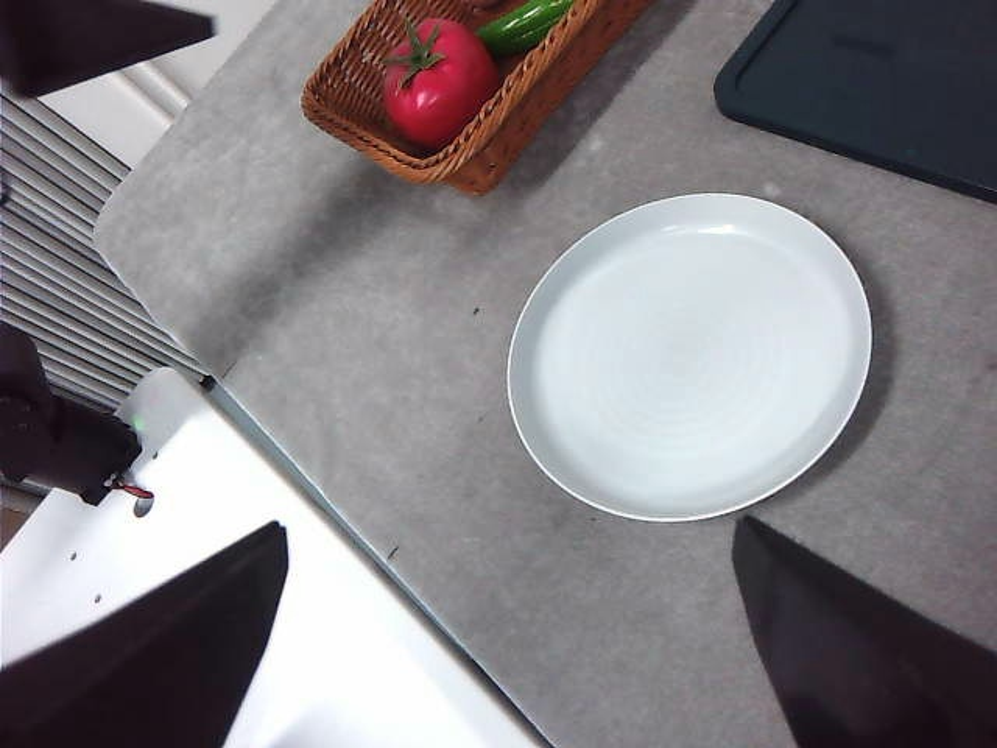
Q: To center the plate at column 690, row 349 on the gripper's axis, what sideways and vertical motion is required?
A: Move the gripper 95 millimeters to the right and 51 millimeters down.
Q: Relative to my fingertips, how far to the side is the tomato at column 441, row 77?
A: 46 millimeters to the left or so.
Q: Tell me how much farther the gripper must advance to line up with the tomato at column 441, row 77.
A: Roughly 402 millimeters.
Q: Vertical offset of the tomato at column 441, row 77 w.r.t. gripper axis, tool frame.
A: Estimate: 85 millimeters up.
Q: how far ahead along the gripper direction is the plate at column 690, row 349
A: That'd be 246 millimeters.
